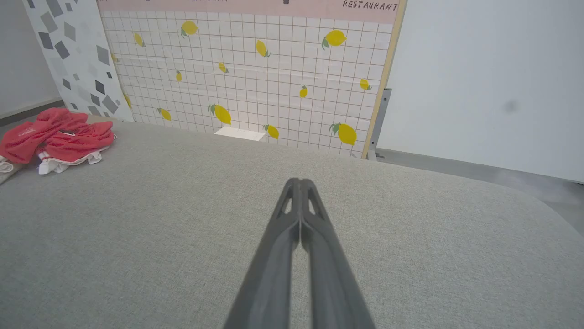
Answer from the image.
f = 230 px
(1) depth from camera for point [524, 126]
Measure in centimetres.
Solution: 92.8
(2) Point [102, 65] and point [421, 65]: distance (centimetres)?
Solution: 150.8
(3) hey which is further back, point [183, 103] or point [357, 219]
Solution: point [183, 103]
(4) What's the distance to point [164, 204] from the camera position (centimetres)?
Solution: 31.9
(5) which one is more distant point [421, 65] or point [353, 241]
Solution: point [421, 65]
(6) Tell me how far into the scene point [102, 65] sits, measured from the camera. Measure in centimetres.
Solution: 109.7
